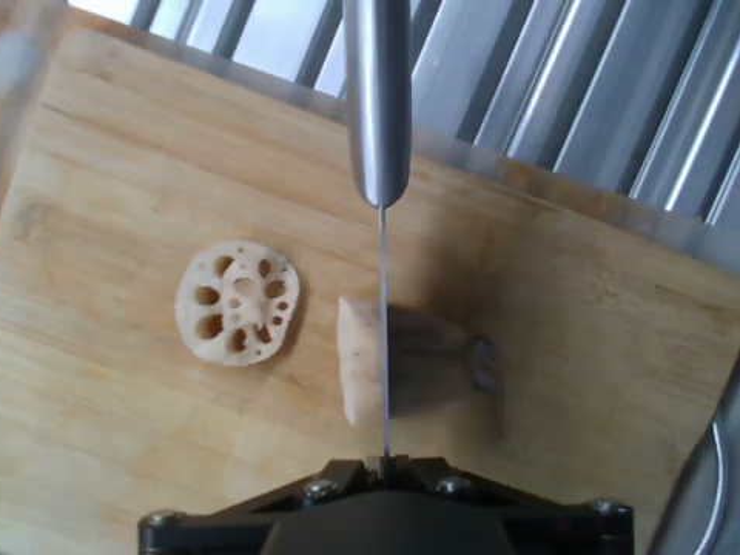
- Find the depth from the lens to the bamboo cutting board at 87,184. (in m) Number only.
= 0.32
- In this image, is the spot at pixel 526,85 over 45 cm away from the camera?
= Nope
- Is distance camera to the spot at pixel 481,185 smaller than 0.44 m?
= Yep
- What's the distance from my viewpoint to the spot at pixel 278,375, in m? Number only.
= 0.32
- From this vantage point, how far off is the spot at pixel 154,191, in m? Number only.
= 0.32
